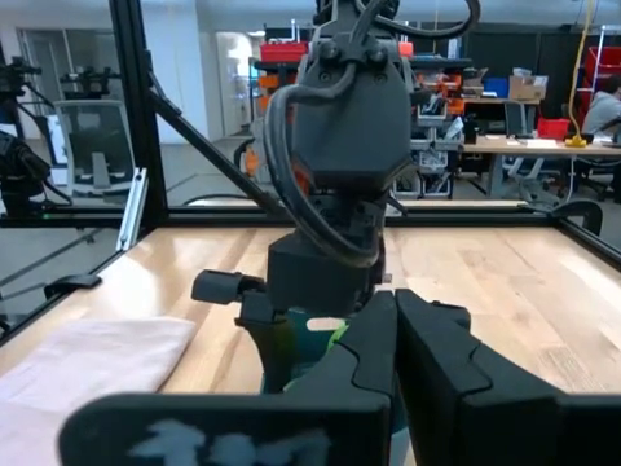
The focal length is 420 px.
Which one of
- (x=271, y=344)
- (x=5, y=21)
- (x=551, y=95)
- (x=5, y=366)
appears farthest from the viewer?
(x=5, y=21)

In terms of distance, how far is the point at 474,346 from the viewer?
2.72 inches

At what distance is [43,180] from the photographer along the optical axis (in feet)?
2.598

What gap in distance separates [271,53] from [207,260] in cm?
197.3

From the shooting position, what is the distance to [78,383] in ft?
1.176

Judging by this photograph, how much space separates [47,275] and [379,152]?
304.4 centimetres

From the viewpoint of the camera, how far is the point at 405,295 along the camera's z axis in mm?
98

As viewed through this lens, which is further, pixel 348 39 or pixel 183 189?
pixel 183 189

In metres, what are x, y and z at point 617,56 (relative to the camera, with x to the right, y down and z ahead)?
(2.721, -1.569, 3.431)

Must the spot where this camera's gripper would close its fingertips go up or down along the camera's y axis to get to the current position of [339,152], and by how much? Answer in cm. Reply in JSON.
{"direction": "up", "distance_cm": 5.9}

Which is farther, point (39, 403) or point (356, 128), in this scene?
point (39, 403)

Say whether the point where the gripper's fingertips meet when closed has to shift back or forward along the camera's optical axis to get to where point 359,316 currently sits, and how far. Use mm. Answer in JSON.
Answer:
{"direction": "back", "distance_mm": 23}

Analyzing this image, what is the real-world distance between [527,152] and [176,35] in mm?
3982

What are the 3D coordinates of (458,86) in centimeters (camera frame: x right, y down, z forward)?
(76.5, -75.7, 208.9)

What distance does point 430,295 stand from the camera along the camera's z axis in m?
0.496

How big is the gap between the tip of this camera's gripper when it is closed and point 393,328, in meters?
0.029

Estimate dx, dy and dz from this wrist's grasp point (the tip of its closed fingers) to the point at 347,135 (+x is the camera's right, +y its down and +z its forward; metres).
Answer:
(-0.002, -0.068, 0.102)

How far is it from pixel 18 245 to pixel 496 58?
173.02 inches

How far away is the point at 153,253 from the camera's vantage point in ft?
2.175

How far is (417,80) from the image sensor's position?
1.975 meters

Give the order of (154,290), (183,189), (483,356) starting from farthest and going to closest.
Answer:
(183,189)
(154,290)
(483,356)

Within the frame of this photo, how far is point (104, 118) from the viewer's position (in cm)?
326.6

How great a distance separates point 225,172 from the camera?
743 mm

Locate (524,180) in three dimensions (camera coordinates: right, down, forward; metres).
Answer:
(1.804, -0.443, 3.355)

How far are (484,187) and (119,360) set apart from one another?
130.10 inches

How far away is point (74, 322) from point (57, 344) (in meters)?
0.034
